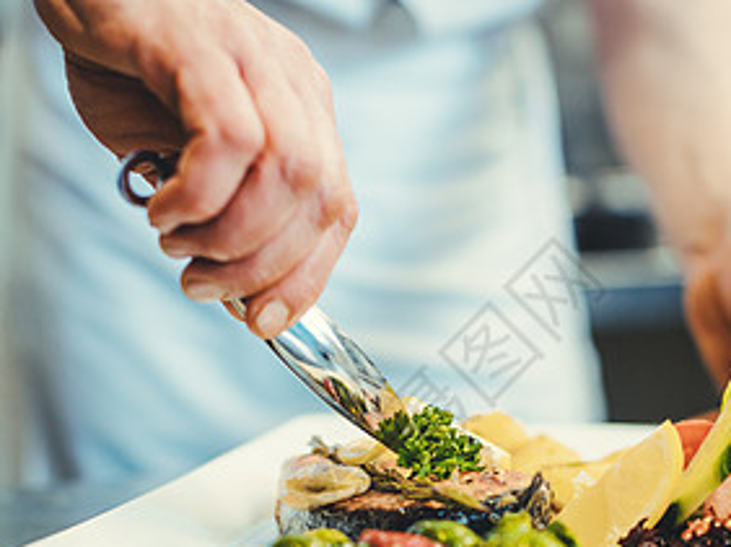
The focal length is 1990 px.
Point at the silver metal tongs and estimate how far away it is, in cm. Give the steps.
Location: (301, 338)
Edge pixels: (125, 159), (390, 447)
Apparent size = sqrt((390 - 125)^2 + (447 - 159)^2) = 391 px
Real size ≈ 14.7 cm
Depth = focal length * real size / apparent size = 1990 * 14.7 / 391 = 74.8 cm
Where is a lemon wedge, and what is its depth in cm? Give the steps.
Location: (626, 493)
Edge pixels: (579, 540), (677, 434)
Apparent size = sqrt((677 - 579)^2 + (540 - 434)^2) = 144 px
Real size ≈ 5.2 cm
Depth = focal length * real size / apparent size = 1990 * 5.2 / 144 = 71.9 cm
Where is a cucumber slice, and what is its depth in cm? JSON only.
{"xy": [724, 436], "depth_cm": 71.5}
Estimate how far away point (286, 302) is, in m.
0.68
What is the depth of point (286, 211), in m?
0.66
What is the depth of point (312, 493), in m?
0.74
